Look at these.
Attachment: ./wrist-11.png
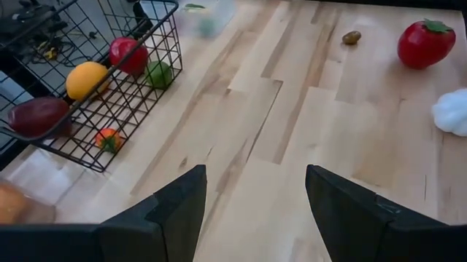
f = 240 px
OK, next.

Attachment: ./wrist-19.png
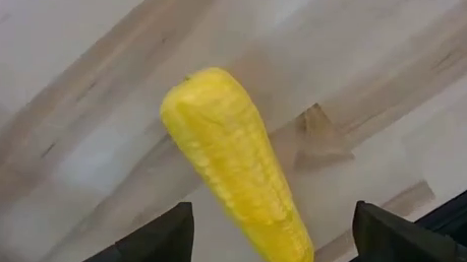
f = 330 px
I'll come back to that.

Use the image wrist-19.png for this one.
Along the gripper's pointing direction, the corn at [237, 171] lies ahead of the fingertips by 1.4 inches.
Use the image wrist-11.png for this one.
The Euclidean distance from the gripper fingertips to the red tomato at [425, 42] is 15.1 inches.
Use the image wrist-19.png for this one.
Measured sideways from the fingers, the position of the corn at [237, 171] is 0.5 inches to the left.
